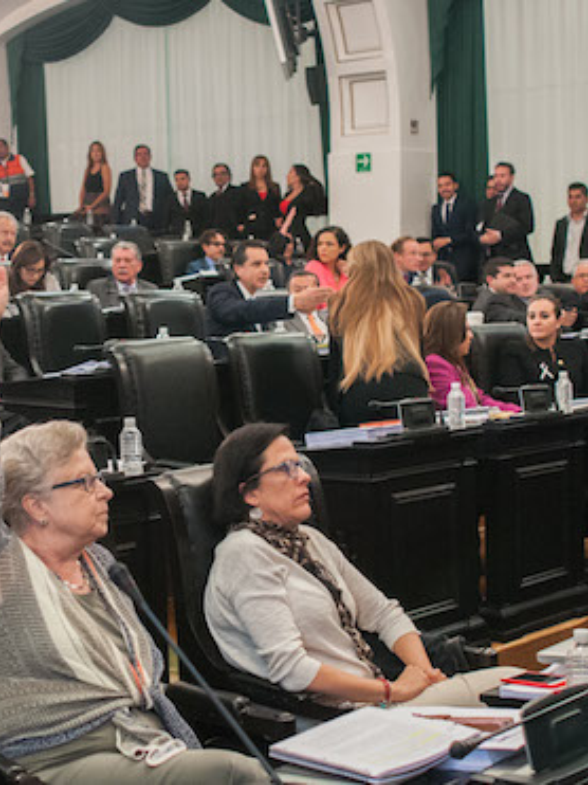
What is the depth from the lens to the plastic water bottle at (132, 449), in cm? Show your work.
Edges: (132, 416), (133, 476)
Physical size across the line of sight ≈ 16.1 cm
Size in the image = √((133 − 132)² + (476 − 416)²) = 60 px
Focal length ≈ 1290 px
Depth = focal length × physical size / size in the image = 1290 × 16.1 / 60 = 346.2 cm
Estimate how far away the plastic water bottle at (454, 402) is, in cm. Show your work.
Edges: (456, 381), (456, 429)
Physical size across the line of sight ≈ 14.7 cm
Size in the image = 429 − 381 = 48 px
Depth = focal length × physical size / size in the image = 1290 × 14.7 / 48 = 395.1 cm
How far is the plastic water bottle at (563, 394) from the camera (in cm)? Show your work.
Edges: (562, 370), (565, 413)
Physical size across the line of sight ≈ 14.6 cm
Size in the image = √((565 − 562)² + (413 − 370)²) = 43 px
Depth = focal length × physical size / size in the image = 1290 × 14.6 / 43 = 438.0 cm
